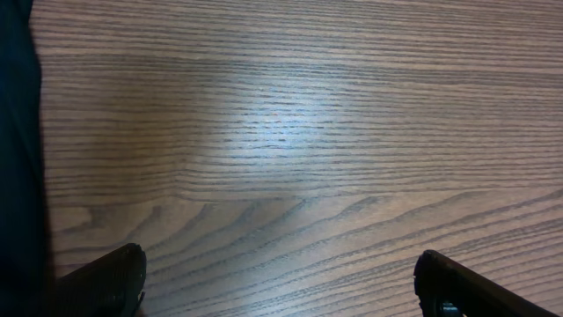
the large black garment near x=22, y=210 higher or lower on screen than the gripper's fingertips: Higher.
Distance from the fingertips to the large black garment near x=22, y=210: 149 mm.
